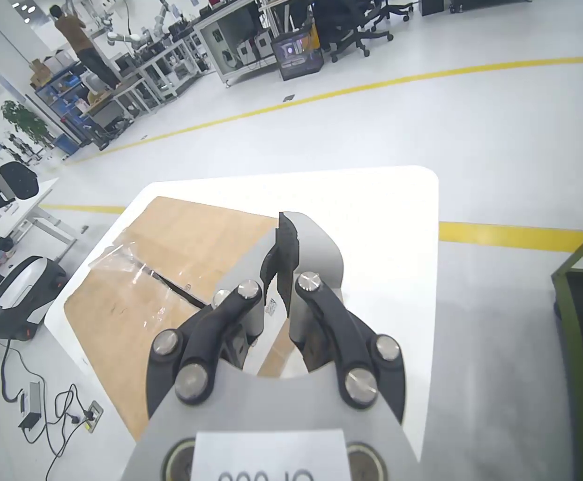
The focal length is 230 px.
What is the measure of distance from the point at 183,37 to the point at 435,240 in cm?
529.6

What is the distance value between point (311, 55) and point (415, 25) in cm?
121.2

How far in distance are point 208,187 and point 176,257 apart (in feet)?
1.46

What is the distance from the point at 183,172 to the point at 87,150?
12.793 ft

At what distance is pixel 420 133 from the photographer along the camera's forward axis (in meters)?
1.35

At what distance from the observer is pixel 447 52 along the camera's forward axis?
1.74 metres

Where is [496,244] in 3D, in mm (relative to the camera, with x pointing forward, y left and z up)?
(878, -804, -20)

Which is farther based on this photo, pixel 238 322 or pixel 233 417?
pixel 238 322

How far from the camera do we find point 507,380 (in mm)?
662

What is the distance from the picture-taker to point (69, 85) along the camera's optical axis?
3.51 meters

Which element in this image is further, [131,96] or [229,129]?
[131,96]

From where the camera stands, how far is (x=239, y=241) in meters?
0.27

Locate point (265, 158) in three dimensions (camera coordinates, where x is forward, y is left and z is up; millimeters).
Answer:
(1798, 228, 664)

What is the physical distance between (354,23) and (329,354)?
10.271 feet

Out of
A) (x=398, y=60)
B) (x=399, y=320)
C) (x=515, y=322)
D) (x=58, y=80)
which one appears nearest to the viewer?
(x=399, y=320)

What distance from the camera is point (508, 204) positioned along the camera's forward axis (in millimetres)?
940

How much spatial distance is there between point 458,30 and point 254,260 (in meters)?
3.09

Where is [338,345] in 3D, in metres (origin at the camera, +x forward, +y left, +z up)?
(0.068, -0.013, -0.032)

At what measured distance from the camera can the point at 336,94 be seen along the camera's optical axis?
1.97 meters

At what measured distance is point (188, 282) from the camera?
25.9 cm

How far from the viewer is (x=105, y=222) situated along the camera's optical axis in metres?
2.13

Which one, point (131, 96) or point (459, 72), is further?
point (131, 96)

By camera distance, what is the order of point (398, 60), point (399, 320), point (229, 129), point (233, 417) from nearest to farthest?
point (233, 417), point (399, 320), point (398, 60), point (229, 129)
